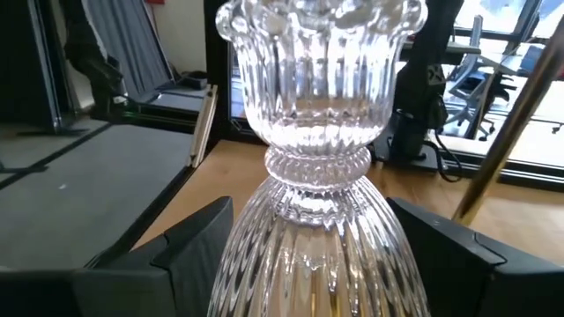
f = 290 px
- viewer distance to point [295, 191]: 83 mm.
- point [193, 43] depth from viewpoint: 3158 mm.
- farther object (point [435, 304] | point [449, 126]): Point [449, 126].
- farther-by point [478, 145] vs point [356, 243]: 543 mm.
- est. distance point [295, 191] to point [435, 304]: 49 mm.
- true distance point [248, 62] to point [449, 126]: 3288 mm.
